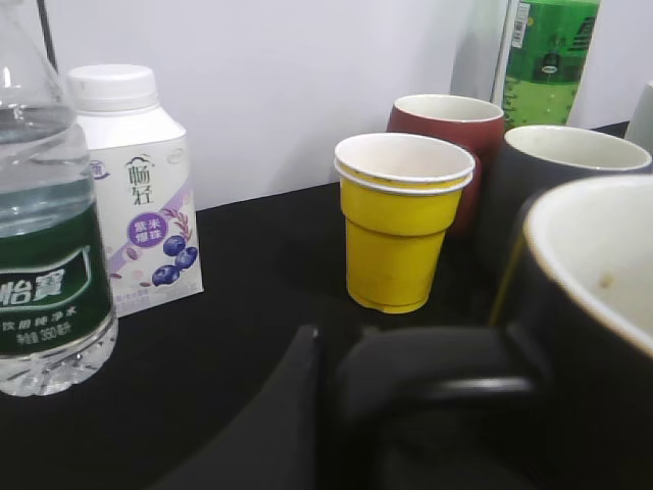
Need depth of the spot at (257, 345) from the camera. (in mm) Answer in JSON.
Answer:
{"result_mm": 249}
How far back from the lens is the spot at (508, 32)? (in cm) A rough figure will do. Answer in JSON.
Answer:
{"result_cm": 48}
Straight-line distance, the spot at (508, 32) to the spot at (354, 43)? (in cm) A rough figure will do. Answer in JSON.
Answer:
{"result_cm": 17}
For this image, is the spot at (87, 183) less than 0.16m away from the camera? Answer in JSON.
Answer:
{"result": false}
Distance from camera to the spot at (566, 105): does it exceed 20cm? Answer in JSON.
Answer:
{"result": true}
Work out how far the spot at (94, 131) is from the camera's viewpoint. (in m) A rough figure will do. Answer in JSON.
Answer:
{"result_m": 0.23}
